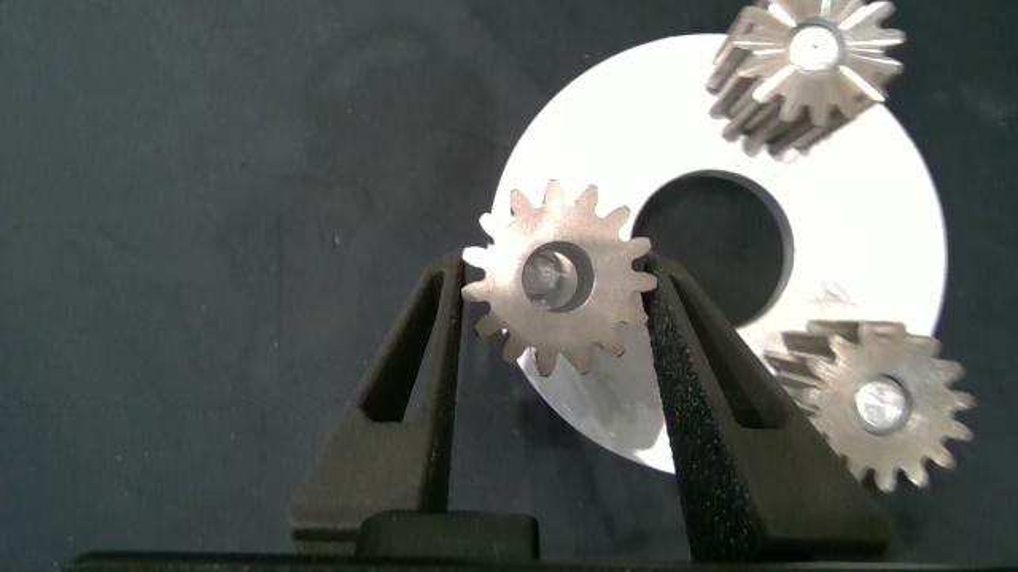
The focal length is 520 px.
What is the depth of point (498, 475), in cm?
17.0
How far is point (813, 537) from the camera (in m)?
0.06
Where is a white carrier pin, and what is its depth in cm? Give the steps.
Location: (880, 402)
Endpoints: (857, 413), (907, 397)
Apparent size = √((907 − 857)² + (413 − 397)²) = 52 px
Real size ≈ 1.3 cm
Depth = focal length × real size ÷ apparent size = 520 × 1.3 ÷ 52 = 13.0 cm
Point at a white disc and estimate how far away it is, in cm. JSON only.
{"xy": [867, 239], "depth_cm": 16.0}
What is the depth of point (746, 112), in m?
0.15
